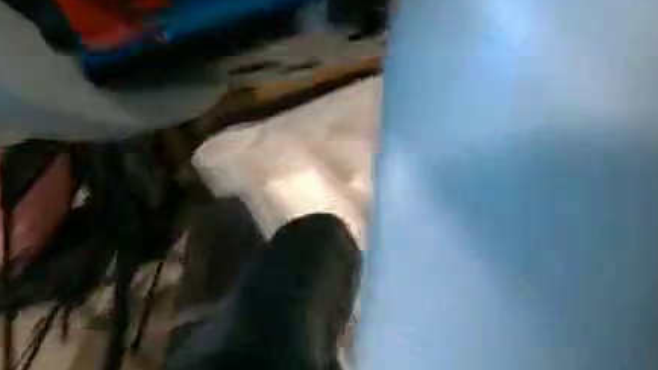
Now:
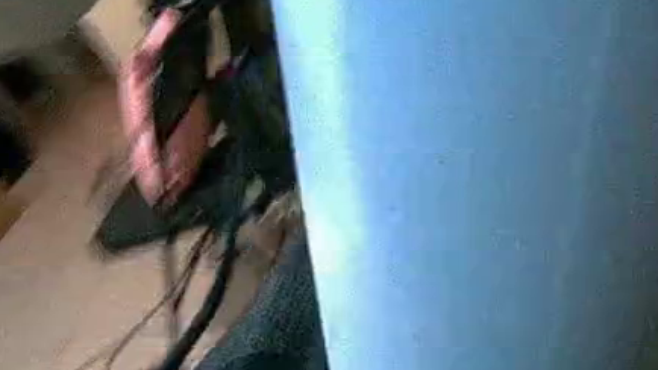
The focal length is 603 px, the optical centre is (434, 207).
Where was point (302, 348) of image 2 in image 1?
on the gripper
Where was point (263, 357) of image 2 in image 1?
on the gripper
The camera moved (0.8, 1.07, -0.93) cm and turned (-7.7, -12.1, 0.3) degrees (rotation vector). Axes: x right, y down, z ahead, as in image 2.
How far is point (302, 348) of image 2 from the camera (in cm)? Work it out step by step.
In image 1: it moves with the camera, so can't triangulate
Estimated depth ~ 6.9 cm
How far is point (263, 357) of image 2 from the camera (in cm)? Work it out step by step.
In image 1: it moves with the camera, so can't triangulate
Estimated depth ~ 6.7 cm
